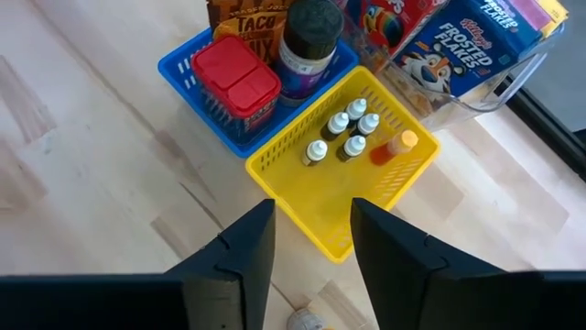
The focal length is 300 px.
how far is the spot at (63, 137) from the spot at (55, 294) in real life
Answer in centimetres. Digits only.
30.9

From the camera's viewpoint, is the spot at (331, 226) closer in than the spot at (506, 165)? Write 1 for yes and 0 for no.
1

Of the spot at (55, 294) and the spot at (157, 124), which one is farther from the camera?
spot at (157, 124)

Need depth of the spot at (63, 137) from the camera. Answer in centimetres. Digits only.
27.8

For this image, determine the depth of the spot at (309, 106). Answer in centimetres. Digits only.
26.4

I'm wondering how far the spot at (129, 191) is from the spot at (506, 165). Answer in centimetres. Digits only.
41.8

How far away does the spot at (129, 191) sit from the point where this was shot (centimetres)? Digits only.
27.6

